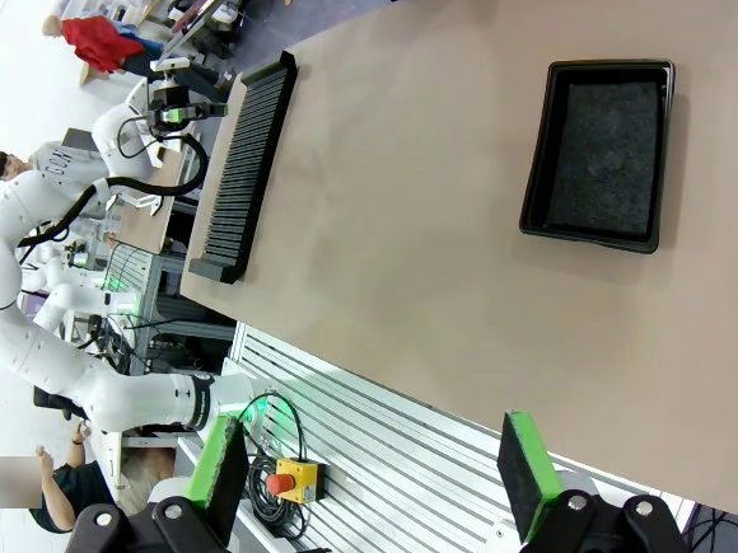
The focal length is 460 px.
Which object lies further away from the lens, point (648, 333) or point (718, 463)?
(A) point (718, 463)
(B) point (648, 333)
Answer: B
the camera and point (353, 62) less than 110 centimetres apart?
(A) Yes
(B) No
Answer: A
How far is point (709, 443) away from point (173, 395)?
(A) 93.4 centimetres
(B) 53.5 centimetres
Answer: A
